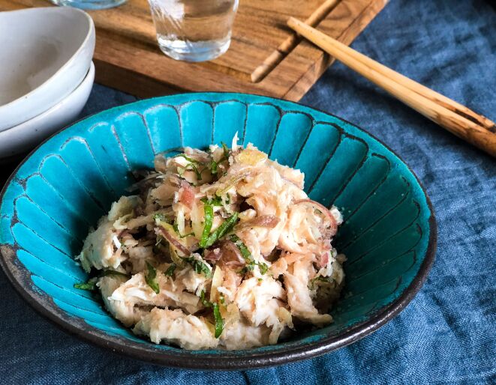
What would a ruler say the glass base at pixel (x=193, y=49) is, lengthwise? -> 3.8 cm
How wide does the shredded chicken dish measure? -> 10.8 cm
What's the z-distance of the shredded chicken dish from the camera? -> 34.2 cm
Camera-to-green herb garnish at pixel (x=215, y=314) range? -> 33.1 cm
